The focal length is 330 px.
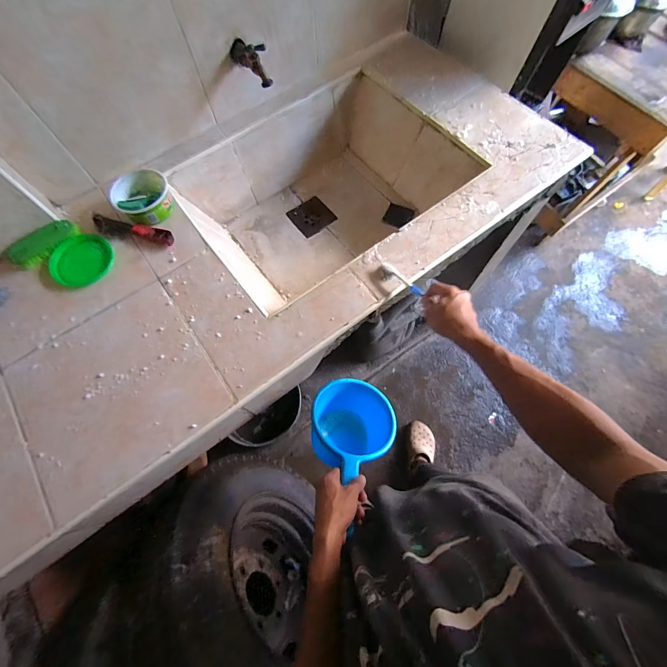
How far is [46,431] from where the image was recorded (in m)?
0.547

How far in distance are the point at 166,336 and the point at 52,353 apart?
0.207 m

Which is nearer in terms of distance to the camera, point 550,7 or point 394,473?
point 550,7

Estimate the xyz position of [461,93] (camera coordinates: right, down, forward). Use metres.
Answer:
(0.324, -0.605, 0.823)

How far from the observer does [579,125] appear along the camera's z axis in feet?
6.358

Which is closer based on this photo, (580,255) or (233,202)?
(233,202)

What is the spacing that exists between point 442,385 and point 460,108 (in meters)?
1.004

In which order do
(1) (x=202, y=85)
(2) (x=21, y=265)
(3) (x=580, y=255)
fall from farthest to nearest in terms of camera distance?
(3) (x=580, y=255)
(1) (x=202, y=85)
(2) (x=21, y=265)

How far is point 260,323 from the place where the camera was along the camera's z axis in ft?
1.937

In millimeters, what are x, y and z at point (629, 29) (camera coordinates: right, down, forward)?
(1122, -1153, 1236)

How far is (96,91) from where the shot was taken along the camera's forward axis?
621 millimetres

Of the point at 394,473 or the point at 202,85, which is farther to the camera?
the point at 394,473

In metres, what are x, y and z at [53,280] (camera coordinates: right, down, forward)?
(-0.558, -0.105, 0.649)

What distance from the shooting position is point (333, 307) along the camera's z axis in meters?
0.591

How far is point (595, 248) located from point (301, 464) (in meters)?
1.953

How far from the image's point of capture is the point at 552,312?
1631 millimetres

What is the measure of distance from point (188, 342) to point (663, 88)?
1821 millimetres

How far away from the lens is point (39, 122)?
59.6cm

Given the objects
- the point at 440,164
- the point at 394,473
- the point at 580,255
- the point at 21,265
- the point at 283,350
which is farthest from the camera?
the point at 580,255

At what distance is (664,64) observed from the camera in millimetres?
1237

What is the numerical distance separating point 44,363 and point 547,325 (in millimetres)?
1872

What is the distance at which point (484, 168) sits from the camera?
736mm

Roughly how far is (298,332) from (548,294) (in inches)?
63.82
